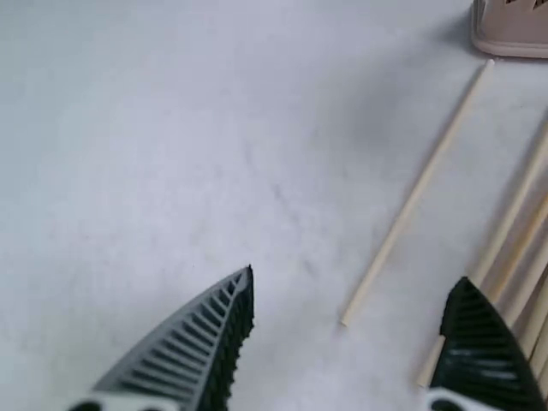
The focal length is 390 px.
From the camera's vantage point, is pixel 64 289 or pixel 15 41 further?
pixel 15 41

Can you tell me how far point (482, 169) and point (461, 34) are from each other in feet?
0.375

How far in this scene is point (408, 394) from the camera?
171 millimetres

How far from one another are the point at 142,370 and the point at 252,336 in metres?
0.123

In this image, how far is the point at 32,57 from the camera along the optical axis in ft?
1.238

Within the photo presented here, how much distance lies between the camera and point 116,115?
0.308 m

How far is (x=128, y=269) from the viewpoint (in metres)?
0.234

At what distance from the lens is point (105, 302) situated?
225 millimetres

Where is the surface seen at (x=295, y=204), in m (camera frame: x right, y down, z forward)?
(0.012, -0.001, 0.232)

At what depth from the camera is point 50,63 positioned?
365 mm

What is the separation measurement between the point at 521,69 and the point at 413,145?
0.087 m

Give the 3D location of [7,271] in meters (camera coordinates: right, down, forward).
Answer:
(-0.174, 0.043, 0.252)

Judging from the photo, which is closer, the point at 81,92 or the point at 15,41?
the point at 81,92

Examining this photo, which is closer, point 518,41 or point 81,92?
point 518,41

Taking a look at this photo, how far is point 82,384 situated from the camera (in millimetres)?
204

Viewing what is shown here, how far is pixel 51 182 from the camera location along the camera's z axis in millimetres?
285

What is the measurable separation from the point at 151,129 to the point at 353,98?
150mm
